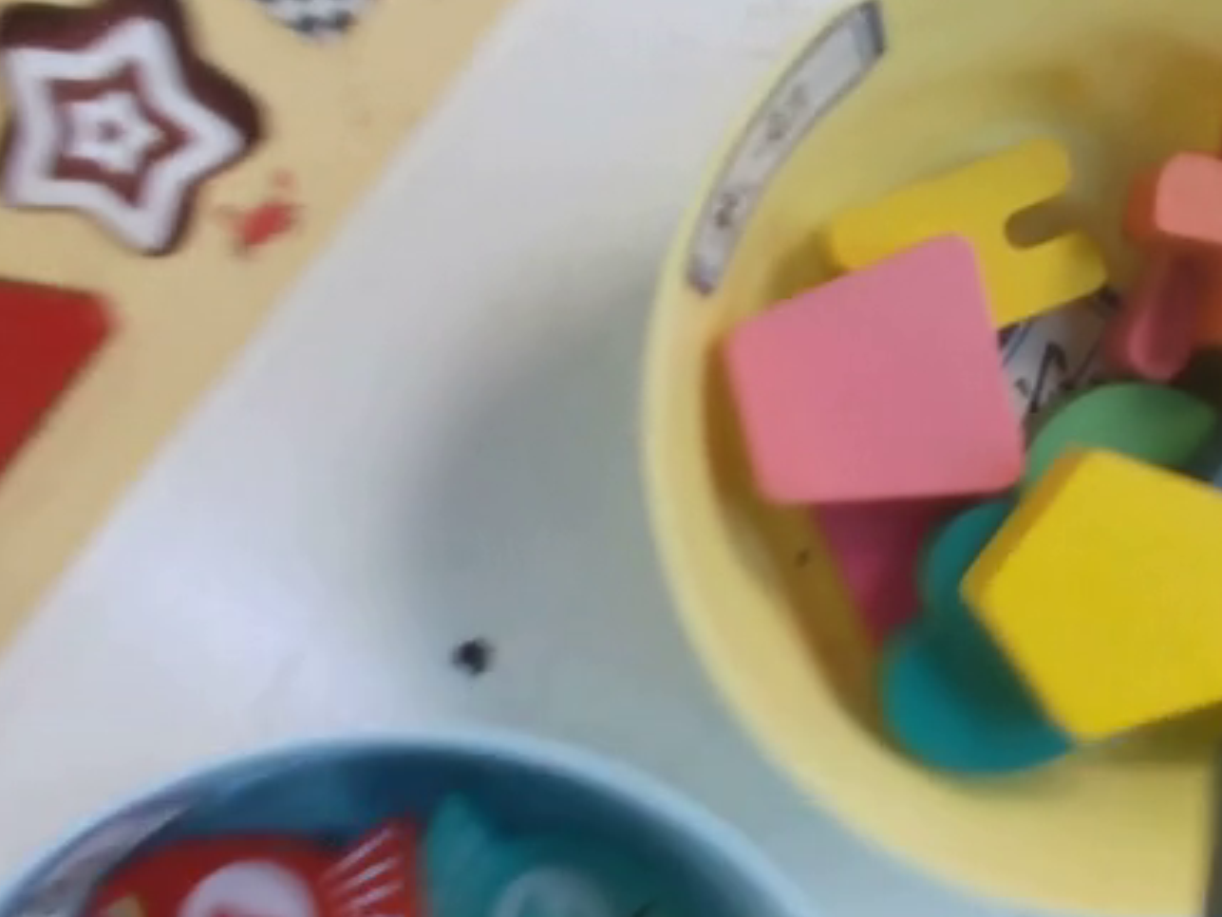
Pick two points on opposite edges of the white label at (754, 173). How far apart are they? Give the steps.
Physical size: about 3.8 cm
Opposite edges: (683, 275), (877, 0)
Size in pixels = sqrt((877 - 683)^2 + (275 - 0)^2) = 337 px
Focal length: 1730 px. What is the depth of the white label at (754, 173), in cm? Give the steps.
Distance from the camera = focal length * physical size / size in pixels = 1730 * 3.8 / 337 = 19.5 cm
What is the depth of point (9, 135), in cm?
22.1
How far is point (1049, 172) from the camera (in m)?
0.230
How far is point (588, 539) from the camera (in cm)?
24.4
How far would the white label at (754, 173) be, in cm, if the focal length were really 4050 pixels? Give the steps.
Distance from the camera = focal length * physical size / size in pixels = 4050 * 3.8 / 337 = 45.7 cm
